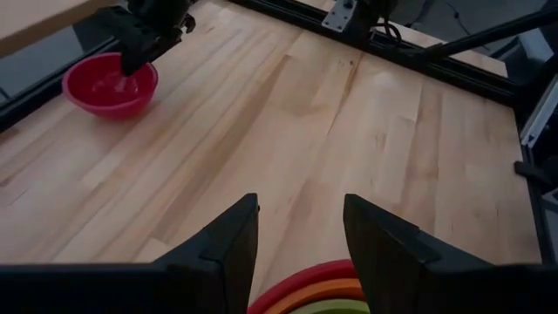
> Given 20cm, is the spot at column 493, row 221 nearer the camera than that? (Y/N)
N.
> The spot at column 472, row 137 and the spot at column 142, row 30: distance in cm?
55.8cm.
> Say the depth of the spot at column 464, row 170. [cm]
46.4cm.
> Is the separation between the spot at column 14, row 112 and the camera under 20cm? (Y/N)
N.
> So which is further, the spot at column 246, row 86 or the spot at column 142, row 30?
The spot at column 246, row 86.
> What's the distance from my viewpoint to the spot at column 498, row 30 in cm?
50.9cm.
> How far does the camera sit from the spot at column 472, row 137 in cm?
51.7cm.
